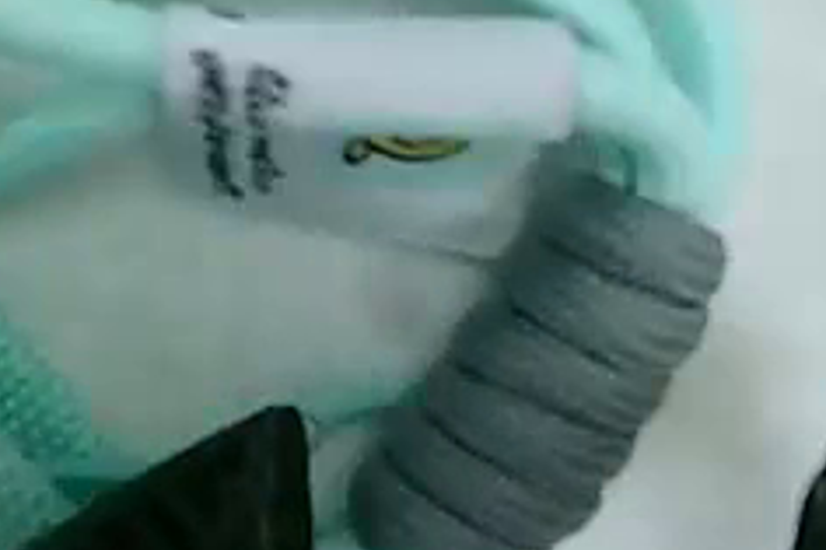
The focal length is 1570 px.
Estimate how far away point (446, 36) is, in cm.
12.6
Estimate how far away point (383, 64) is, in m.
0.125
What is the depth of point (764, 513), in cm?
15.0
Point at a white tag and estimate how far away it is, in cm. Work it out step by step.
Pixel: (397, 131)
Opposite edges: (167, 126), (562, 138)
Apparent size = √((562 − 167)² + (138 − 126)²) = 395 px
Actual size ≈ 3.3 cm
Depth = focal length × actual size ÷ apparent size = 1570 × 3.3 ÷ 395 = 13.1 cm
